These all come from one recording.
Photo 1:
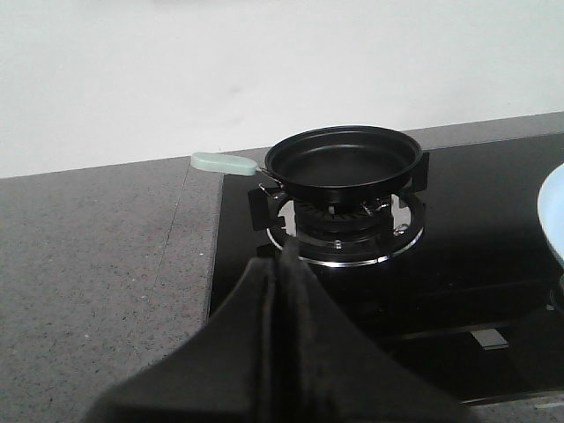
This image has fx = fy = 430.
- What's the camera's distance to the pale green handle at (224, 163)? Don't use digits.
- Forty-two centimetres
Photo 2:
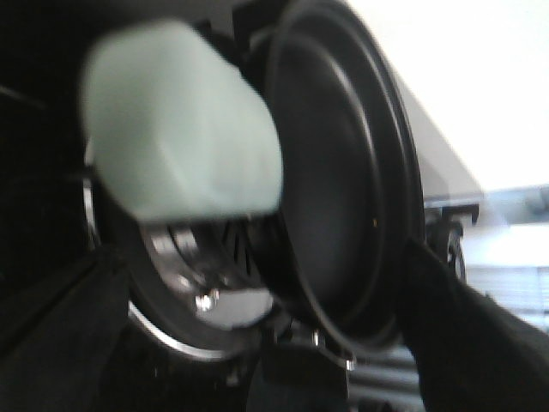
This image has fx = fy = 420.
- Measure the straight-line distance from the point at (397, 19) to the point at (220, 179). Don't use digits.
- Forty-nine centimetres
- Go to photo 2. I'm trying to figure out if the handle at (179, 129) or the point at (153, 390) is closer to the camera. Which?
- The handle at (179, 129)
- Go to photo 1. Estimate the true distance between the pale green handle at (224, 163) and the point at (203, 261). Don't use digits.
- Twelve centimetres
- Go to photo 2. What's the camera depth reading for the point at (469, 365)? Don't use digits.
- Eight centimetres
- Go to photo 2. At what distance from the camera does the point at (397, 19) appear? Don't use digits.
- Fifty-one centimetres
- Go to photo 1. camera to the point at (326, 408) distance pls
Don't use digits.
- Six centimetres
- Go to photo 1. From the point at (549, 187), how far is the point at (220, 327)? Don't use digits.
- Thirty-five centimetres
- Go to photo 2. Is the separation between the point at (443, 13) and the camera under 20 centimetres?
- No
